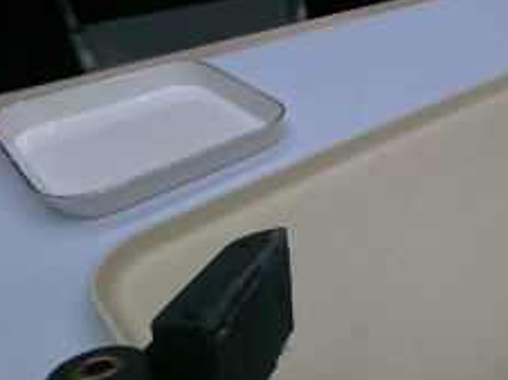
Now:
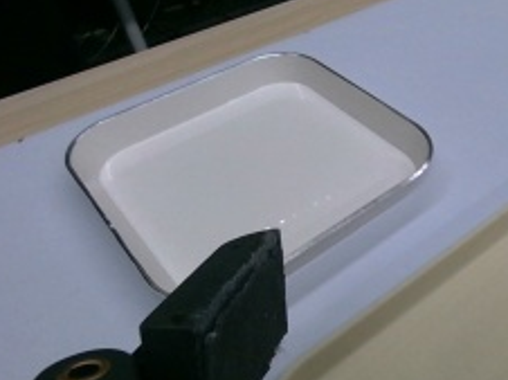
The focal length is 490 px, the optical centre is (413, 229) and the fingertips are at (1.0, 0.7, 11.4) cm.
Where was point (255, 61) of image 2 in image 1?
[161, 67]
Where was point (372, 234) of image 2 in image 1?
[227, 172]
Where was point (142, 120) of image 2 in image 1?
[58, 104]
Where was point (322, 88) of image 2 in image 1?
[214, 86]
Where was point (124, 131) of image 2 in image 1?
[41, 111]
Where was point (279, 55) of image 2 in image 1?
[183, 63]
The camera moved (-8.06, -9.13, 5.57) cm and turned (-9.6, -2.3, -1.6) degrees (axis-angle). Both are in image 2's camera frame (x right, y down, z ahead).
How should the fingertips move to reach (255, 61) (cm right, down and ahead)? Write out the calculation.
Match in image 1: (161, 67)
Lens distortion: small
Without the rotation = (161, 67) rotated by (9.6, 2.3, 1.6) degrees = (174, -33)
Disparity in y = -33 − 61 = -94 px
Pixels from centre = -33 − 229 = -262 px
Depth = (focal length × move down − pixels from centre × move ahead) ÷ disparity = (490 × (-9.13) − (-262) × 5.57) ÷ (-94) = (-4473.7 − (-1459.34)) ÷ (-94) = -3014.36 ÷ (-94) = 32.1 cm
Right of the camera ≈ -10.4 cm
Down from the camera ≈ -11.1 cm
Offset = (right, down, depth) − fingertips = (-10.4, -11.1, 32.1) − (1.0, 0.7, 11.4) = (-11.4, -11.8, 20.7) cm
Is that point where the fingertips would close? no
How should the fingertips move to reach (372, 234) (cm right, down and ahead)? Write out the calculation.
Match in image 1: (227, 172)
Lens distortion: small
Without the rotation = (227, 172) rotated by (9.6, 2.3, 1.6) degrees = (246, 83)
Disparity in y = 83 − 234 = -151 px
Pixels from centre = 83 − 229 = -146 px
Depth = (focal length × move down − pixels from centre × move ahead) ÷ disparity = (490 × (-9.13) − (-146) × 5.57) ÷ (-151) = (-4473.7 − (-813.22)) ÷ (-151) = -3660.48 ÷ (-151) = 24.2 cm
Right of the camera = (x − centre x) × depth ÷ focal length = (372 − 413) × 24.2 ÷ 490 = -2.0 cm
Down from the camera = (y − centre y) × depth ÷ focal length = (234 − 229) × 24.2 ÷ 490 = 0.2 cm
Offset = (right, down, depth) − fingertips = (-2.0, 0.2, 24.2) − (1.0, 0.7, 11.4) = (-3.0, -0.5, 12.8) cm
Is that point where the fingertips would close? no
